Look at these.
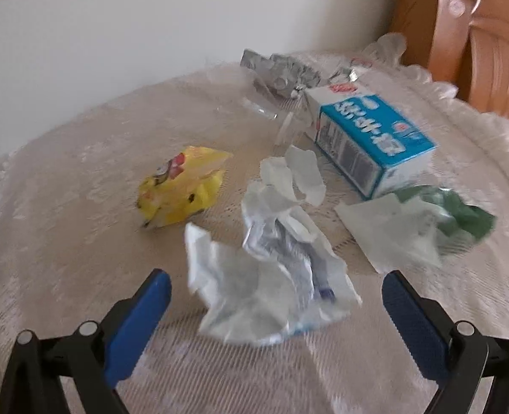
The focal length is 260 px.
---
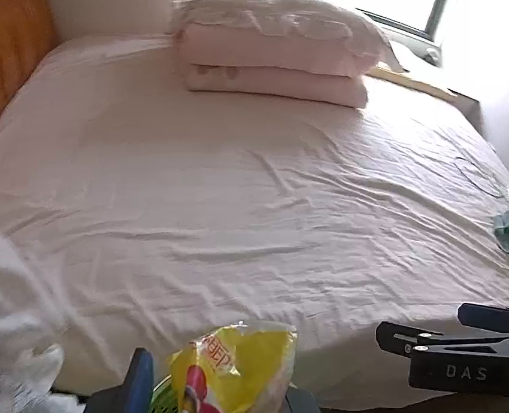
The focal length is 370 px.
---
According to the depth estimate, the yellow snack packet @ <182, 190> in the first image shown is 0.16 meters from the camera.
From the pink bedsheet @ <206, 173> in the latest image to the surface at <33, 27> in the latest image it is 0.97 meters.
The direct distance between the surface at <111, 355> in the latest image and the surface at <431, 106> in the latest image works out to 1.67 meters.
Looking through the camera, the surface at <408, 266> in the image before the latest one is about 0.15 meters away.
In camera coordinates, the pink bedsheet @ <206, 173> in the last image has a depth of 0.85 meters.
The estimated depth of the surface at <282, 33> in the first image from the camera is 0.32 meters.
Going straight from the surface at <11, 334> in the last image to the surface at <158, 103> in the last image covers 0.93 meters.
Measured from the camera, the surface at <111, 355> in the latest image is 0.51 meters away.
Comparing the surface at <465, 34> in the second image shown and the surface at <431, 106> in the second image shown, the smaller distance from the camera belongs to the surface at <431, 106> in the second image shown.
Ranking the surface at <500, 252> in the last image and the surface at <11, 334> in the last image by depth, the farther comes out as the surface at <500, 252> in the last image.
